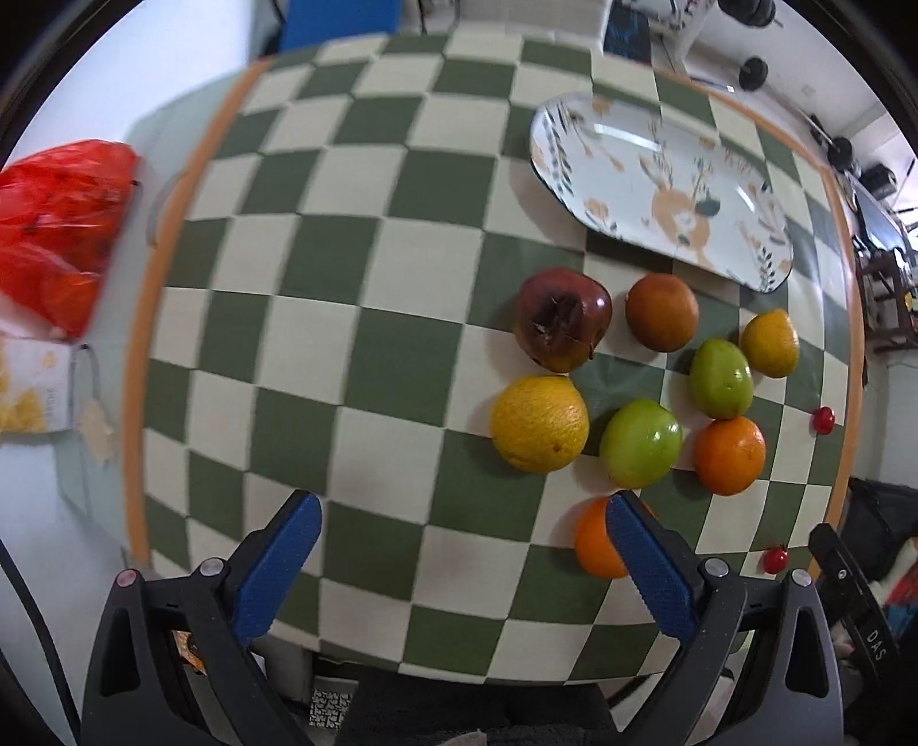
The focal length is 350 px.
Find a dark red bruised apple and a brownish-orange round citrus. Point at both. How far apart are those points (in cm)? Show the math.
Dark red bruised apple: pixel (562, 306), depth ≈ 18.2 cm
Brownish-orange round citrus: pixel (728, 454), depth ≈ 19.7 cm
Gap in the image plane ≈ 16.5 cm
Depth gap = 19.7 − 18.2 = 1.5 cm
Straight-line distance = √(gap in the image plane² + depth gap²) = √(16.5² + 1.5²) = 16.6 cm
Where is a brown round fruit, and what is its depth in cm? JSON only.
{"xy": [661, 306], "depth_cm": 19.4}
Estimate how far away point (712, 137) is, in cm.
19.9
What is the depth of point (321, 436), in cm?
24.4
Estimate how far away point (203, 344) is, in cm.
25.2
